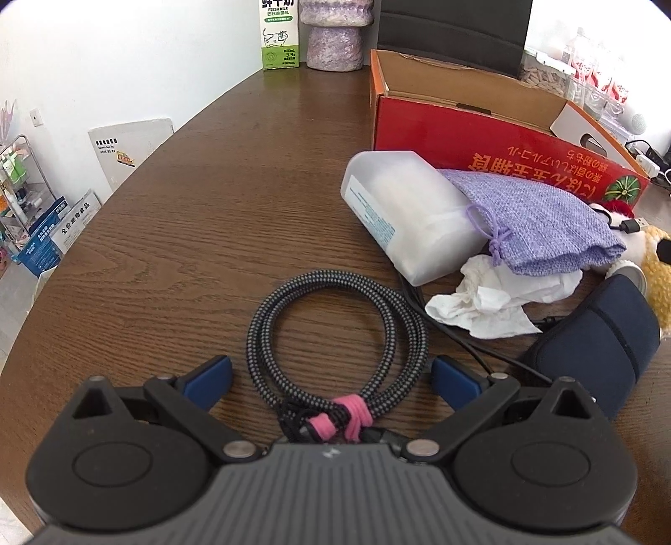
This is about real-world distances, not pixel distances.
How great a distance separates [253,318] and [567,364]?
0.571 ft

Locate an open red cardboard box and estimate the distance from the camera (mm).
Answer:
(482, 134), 220 mm

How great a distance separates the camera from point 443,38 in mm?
393

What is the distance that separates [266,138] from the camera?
1.018 feet

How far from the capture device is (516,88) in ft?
1.148

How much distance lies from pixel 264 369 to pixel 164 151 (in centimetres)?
29.7

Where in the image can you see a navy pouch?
(599, 348)

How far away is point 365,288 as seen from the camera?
175 mm

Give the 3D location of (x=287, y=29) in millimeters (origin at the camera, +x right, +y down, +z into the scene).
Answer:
(-86, -473, 446)

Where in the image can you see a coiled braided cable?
[335,336]

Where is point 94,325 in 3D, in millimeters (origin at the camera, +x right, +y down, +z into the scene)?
(-164, 31, 169)

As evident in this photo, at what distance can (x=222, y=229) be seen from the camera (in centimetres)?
22.2

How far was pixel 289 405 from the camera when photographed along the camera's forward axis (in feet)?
0.427

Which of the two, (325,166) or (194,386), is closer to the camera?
(194,386)

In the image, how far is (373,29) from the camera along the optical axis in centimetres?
44.7

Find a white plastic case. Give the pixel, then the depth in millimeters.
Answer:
(402,210), 165 millimeters

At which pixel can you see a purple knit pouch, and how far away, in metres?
(541, 222), 0.143 metres

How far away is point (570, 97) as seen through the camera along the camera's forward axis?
37.8 centimetres

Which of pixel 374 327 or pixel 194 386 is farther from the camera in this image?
pixel 374 327

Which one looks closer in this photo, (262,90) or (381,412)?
(381,412)

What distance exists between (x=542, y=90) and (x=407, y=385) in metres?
0.498

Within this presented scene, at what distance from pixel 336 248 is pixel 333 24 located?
0.463m
